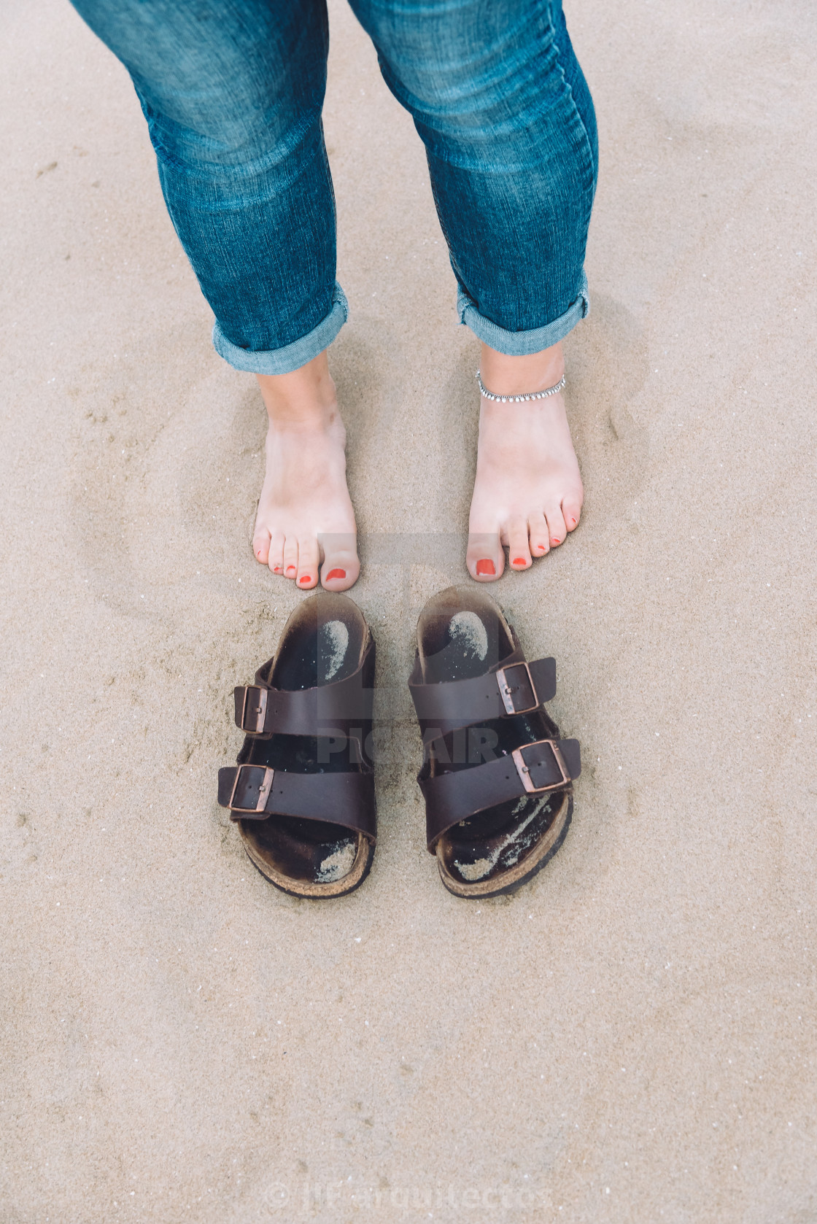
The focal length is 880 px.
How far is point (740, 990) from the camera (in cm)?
64.4
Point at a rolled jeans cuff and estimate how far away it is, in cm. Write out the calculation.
Position in the image: (288, 350)
Edge pixels: (230, 364), (348, 315)
Span in the image = √((348 - 230)² + (364 - 315)²) = 128 px
Actual span ≈ 9.8 cm
Distance from the camera = focal length × actual span / span in the image = 880 × 9.8 / 128 = 67.4 cm
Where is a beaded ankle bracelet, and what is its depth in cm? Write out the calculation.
Position in the image: (519, 397)
Edge pixels: (481, 392), (561, 388)
Span in the image = √((561 - 481)² + (392 - 388)²) = 80 px
Actual span ≈ 6.9 cm
Distance from the camera = focal length × actual span / span in the image = 880 × 6.9 / 80 = 75.9 cm
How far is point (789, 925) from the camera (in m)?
0.66
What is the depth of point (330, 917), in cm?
68.7
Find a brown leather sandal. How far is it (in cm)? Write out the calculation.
Position in the image: (488, 748)
Edge pixels: (463, 586), (510, 890)
Span in the image = √((510 - 463)² + (890 - 586)²) = 308 px
Actual span ≈ 23.3 cm
Distance from the camera = focal length × actual span / span in the image = 880 × 23.3 / 308 = 66.6 cm
